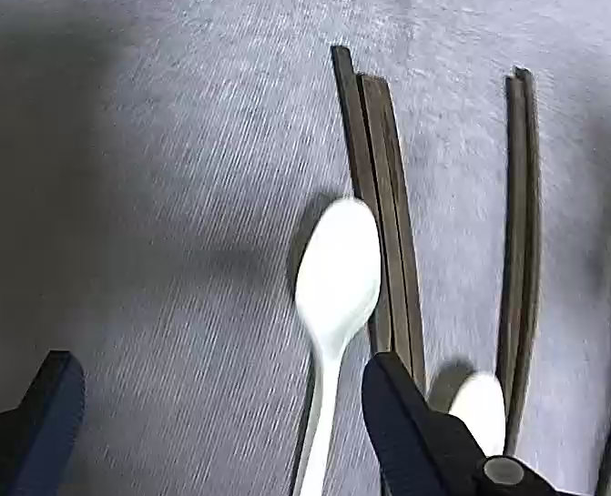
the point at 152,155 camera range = 21.3 cm.
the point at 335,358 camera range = 22.1 cm.
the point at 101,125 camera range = 20.9 cm.
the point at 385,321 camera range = 22.9 cm.
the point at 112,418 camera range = 19.4 cm.
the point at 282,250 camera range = 22.2 cm.
